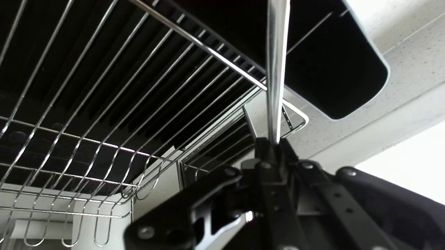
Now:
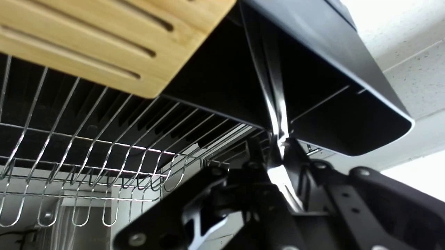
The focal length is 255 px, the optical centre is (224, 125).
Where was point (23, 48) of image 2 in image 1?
out of view
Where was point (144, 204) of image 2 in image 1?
[113, 220]
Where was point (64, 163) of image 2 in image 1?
[21, 166]
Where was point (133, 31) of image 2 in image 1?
out of view
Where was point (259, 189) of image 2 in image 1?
on the gripper
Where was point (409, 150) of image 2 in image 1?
[380, 142]
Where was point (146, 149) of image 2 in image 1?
[118, 147]
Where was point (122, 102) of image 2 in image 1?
[94, 85]
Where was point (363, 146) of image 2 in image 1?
[342, 106]
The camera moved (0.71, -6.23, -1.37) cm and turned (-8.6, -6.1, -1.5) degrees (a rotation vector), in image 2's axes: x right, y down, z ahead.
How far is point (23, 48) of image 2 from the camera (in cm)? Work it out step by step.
Same point in image 1: out of view, so can't triangulate
Estimated depth: about 8.4 cm
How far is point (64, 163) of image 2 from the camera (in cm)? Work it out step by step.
Same point in image 1: (21, 166)
Lens distortion: small
Corrected for the turn = (21, 166) rotated by (8.6, 6.1, 1.5) degrees = (63, 121)
Parallax in y = 121 - 163 = -42 px
Pixels from centre = 121 - 125 = -4 px
Depth = (focal length * move down - pixels from centre * move ahead) / parallax = (255 * (-6.23) - (-4) * (-1.37)) / (-42) = (-1588.65 - 5.48) / (-42) = -1594.13 / (-42) = 38.0 cm
